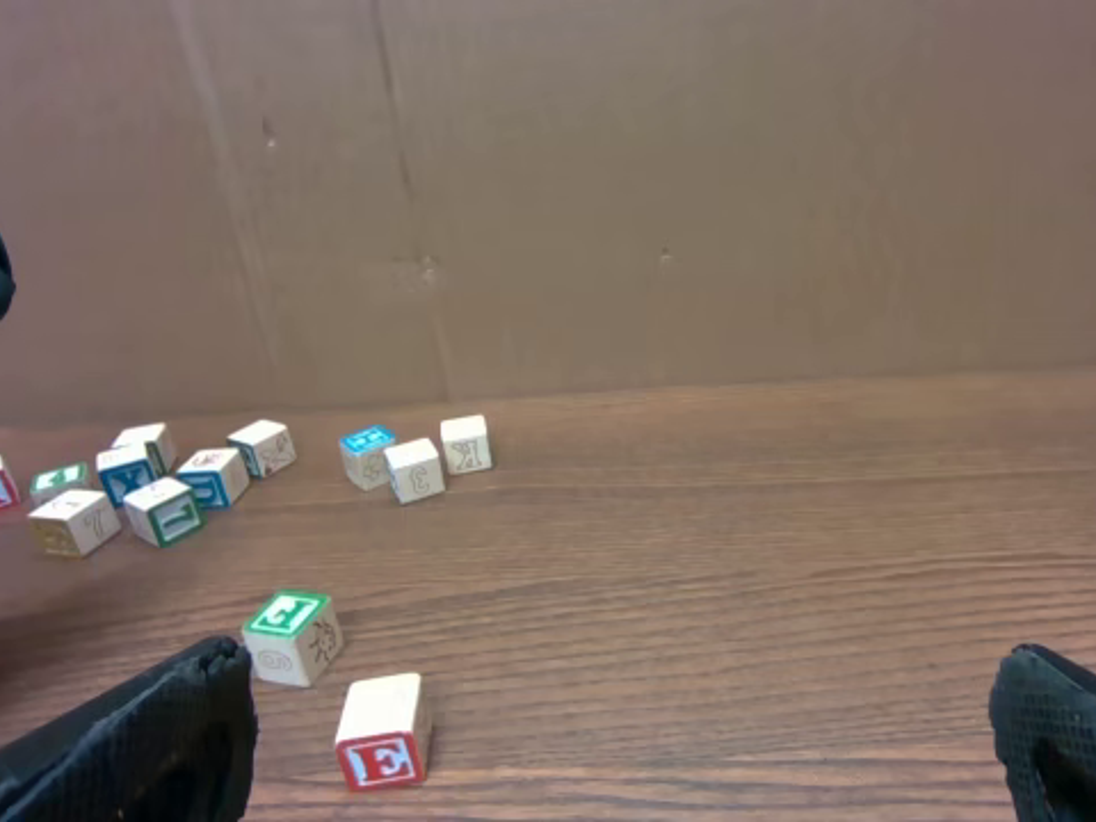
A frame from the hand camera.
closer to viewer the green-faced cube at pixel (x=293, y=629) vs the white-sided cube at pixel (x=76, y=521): The green-faced cube
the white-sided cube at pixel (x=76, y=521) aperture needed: 4.7 cm
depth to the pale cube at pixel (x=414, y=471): 48.3 cm
